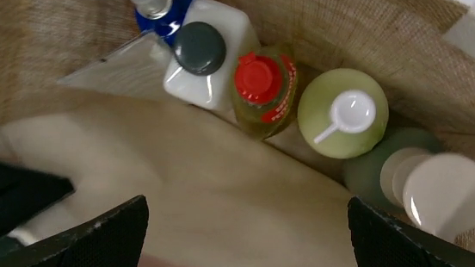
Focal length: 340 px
The physical width of the pale green pump bottle @ (343, 105) comes out to 0.072 meters.
Measured from the camera, the pale green pump bottle @ (343, 105) is 0.229 meters away.
